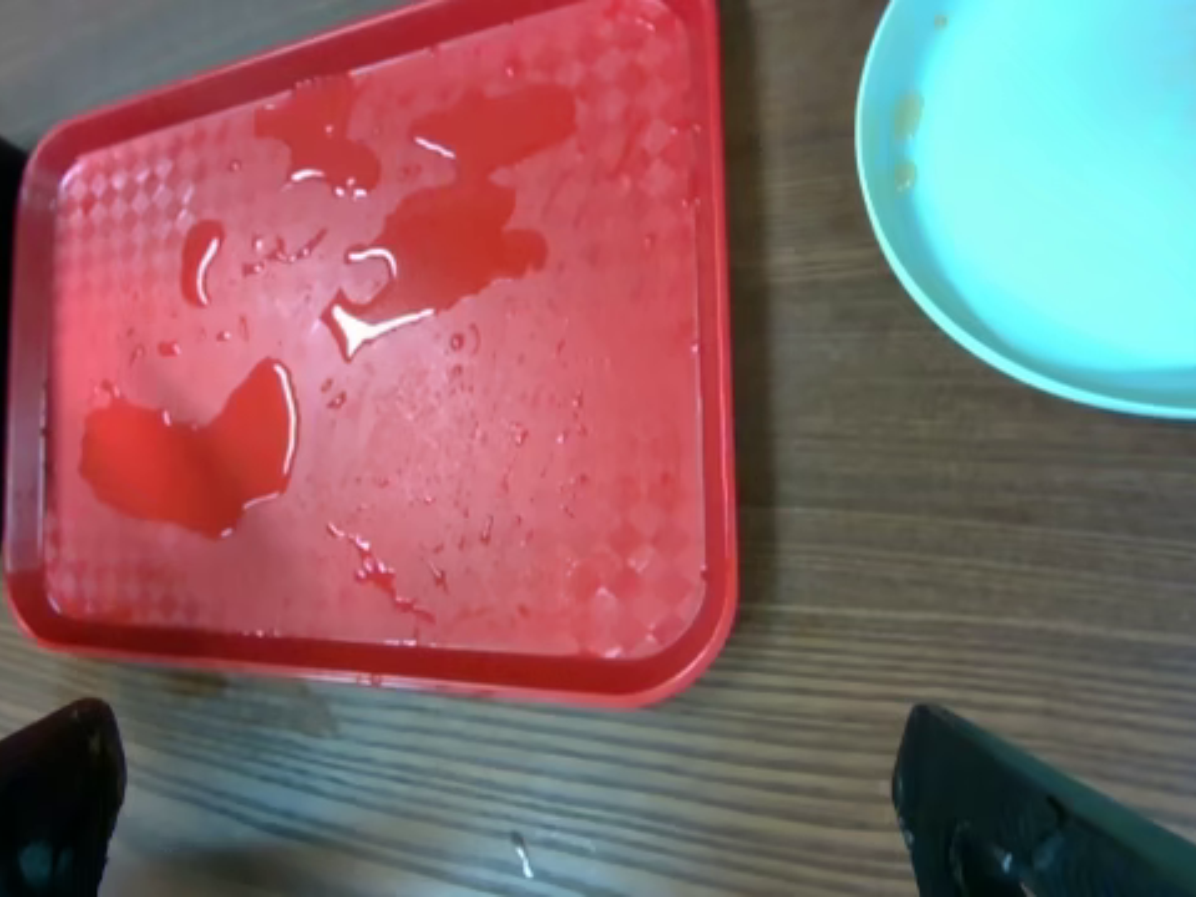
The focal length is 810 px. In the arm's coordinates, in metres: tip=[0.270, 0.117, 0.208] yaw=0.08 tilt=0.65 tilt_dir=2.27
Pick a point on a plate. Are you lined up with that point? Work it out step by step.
Plate: at (1115, 203)
Where the gripper would land if lowered straight down: (756, 591)
Error right in the picture: about 0.111 m
Error up in the picture: about 0.124 m
Picture right, in the arm's axes = (cos(yaw), sin(yaw)) = (cos(0.08), sin(0.08)) = (0.997, 0.080)
Picture up, in the arm's axes = (-sin(yaw), cos(yaw)) = (-0.080, 0.997)
Move = error right * picture right + error up * picture up = 0.111 * (0.997, 0.080) + 0.124 * (-0.080, 0.997) = (0.101, 0.133) m
New position = tip + move = (0.270, 0.117) + (0.101, 0.133) = (0.371, 0.250) m
Distance to move = sqrt(0.101^2 + 0.133^2) = 0.167 m
Lined up (within 0.02 m)? 0.167 >= 0.02, so no
